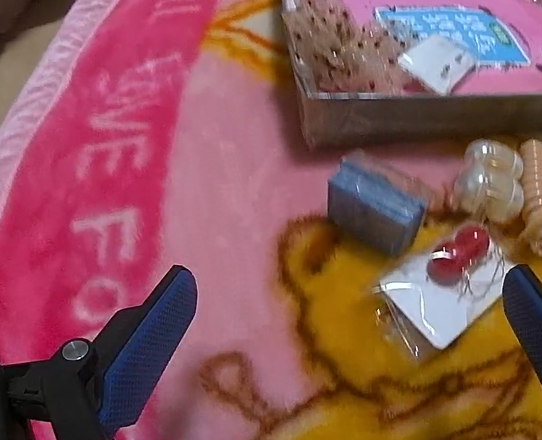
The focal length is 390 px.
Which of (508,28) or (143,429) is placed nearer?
(143,429)

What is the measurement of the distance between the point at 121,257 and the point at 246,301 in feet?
0.235

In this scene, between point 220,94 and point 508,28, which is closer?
point 220,94

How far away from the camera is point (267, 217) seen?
0.643 feet

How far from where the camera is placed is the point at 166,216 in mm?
201

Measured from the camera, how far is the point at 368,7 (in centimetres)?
29.6

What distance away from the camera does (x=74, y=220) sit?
20.6 cm

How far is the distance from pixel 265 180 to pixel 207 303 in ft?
0.244

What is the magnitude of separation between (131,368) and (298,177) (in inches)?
5.81

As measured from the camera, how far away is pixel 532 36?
270 mm

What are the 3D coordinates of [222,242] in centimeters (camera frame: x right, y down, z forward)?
(-2.4, 1.1, 19.0)

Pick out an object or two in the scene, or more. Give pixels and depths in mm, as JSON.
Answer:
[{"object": "pink bear blanket", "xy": [197, 118], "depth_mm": 239}]

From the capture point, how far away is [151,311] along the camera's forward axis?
0.096m

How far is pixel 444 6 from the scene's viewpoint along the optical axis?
0.292m

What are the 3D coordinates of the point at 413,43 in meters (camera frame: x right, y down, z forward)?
(0.099, -0.125, 0.241)

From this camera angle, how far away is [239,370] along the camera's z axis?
0.514 ft

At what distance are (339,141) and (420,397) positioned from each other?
0.141 meters

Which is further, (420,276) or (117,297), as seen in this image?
(117,297)
